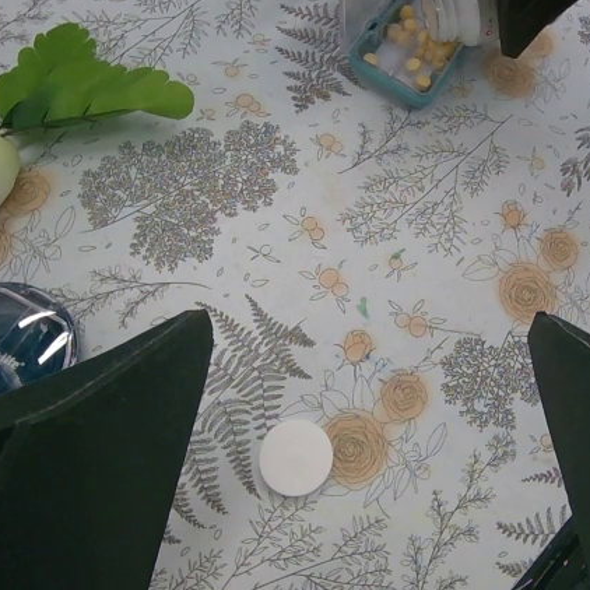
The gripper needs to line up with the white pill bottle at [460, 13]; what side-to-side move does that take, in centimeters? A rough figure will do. 5 to the right
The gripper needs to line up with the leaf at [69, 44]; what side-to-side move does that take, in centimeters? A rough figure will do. 19 to the left
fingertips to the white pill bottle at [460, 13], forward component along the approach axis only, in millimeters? 254
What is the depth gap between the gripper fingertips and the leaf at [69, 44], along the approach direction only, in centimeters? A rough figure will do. 24
